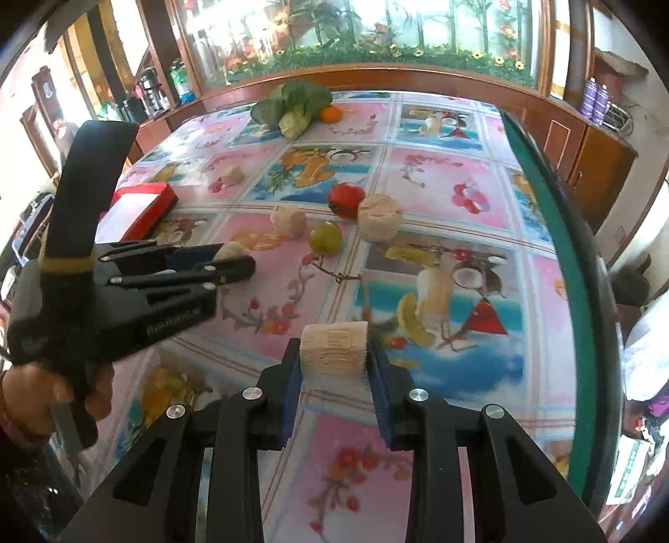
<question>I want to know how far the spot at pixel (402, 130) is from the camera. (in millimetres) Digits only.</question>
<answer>314</answer>
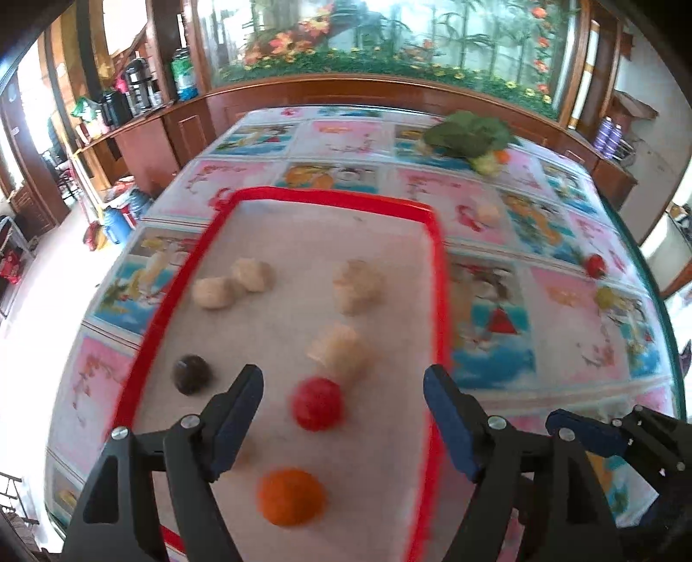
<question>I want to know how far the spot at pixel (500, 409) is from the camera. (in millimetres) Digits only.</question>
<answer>151</answer>
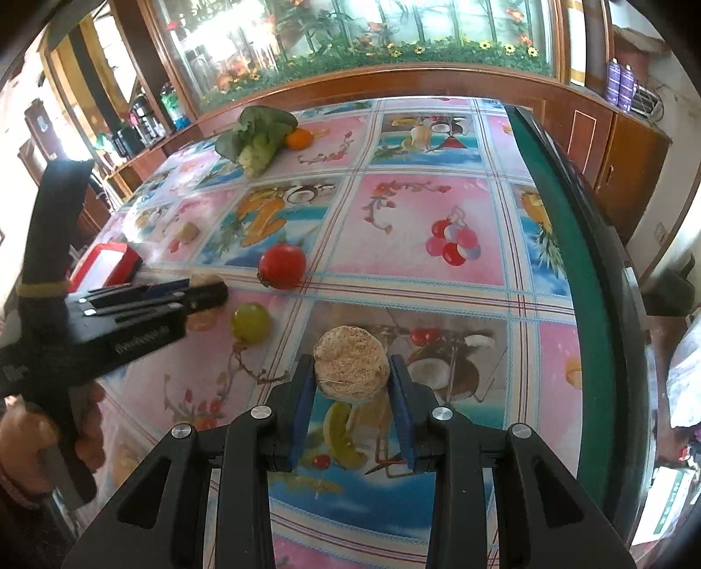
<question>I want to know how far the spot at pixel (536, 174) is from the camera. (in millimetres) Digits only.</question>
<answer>207</answer>
